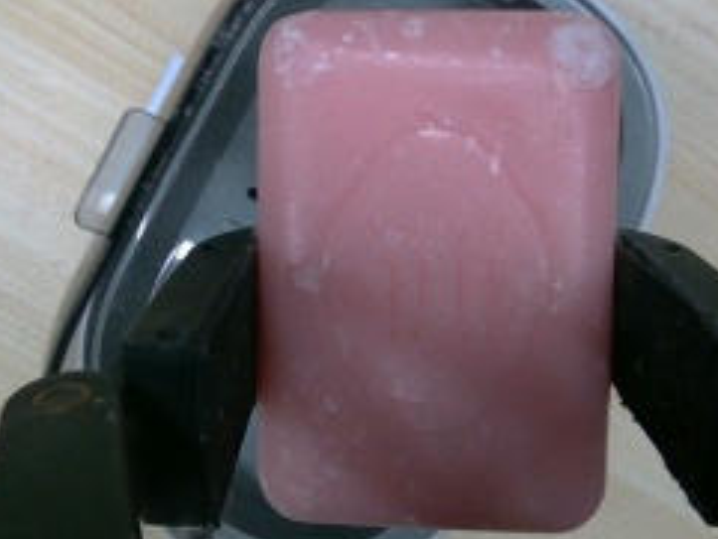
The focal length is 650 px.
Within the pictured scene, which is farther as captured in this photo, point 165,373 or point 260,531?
point 260,531

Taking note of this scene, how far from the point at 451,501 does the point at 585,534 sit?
0.412 ft

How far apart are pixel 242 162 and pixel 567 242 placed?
63 mm

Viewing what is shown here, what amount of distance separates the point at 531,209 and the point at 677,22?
0.112 metres

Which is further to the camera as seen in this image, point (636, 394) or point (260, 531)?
point (260, 531)

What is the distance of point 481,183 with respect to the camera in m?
0.080

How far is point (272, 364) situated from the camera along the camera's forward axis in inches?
3.42

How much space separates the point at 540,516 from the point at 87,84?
0.459 ft

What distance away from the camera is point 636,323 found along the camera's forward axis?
8.4 cm

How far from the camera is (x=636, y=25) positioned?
0.157m

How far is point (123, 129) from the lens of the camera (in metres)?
0.127

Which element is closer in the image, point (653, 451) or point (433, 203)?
point (433, 203)

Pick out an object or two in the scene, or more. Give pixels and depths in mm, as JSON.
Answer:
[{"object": "open soap dish", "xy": [195, 198], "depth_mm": 127}]

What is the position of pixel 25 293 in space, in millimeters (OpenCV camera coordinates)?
(-86, 6, 171)

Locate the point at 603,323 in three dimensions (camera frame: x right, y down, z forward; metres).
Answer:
(0.032, 0.007, 0.084)

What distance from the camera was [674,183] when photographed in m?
0.167

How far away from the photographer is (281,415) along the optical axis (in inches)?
3.42

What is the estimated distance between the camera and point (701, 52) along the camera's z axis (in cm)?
15.9
